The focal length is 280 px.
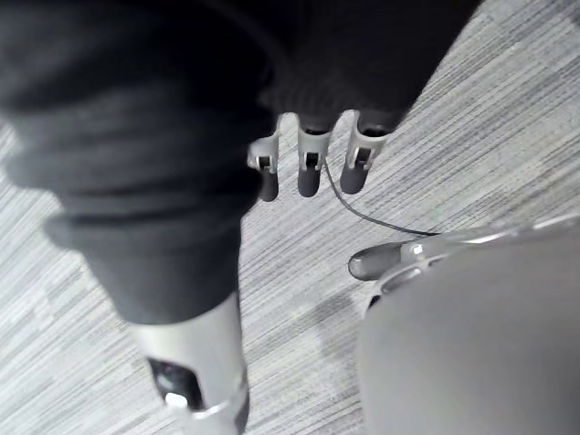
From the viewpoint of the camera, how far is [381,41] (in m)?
0.066

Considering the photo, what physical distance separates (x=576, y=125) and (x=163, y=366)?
28.10 inches

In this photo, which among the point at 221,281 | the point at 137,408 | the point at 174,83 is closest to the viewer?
the point at 174,83

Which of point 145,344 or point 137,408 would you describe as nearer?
point 145,344

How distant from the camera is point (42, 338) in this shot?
81.6 centimetres

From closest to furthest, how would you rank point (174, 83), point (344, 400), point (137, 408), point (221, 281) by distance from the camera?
1. point (174, 83)
2. point (221, 281)
3. point (344, 400)
4. point (137, 408)

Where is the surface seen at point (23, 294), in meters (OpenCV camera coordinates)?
(-0.899, 0.260, 0.887)

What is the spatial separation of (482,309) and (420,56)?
15.3 centimetres

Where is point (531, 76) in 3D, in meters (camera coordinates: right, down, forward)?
(0.453, -0.265, 0.531)

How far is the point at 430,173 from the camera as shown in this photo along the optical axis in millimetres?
558

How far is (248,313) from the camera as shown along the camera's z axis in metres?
0.602

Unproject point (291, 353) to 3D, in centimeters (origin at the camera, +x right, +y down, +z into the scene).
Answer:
(0.4, 27.9, 55.4)

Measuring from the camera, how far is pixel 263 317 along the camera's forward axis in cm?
58.8

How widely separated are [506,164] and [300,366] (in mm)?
548

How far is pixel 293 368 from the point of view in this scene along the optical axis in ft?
1.795

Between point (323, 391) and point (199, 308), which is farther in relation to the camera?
point (323, 391)

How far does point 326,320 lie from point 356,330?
6.0cm

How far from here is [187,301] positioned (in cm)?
6.3

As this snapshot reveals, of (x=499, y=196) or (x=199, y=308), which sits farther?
(x=499, y=196)

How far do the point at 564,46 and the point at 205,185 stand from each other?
771mm

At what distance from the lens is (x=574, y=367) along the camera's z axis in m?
0.112

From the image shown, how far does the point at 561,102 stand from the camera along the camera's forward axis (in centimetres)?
50.6

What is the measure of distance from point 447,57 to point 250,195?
2.304 ft
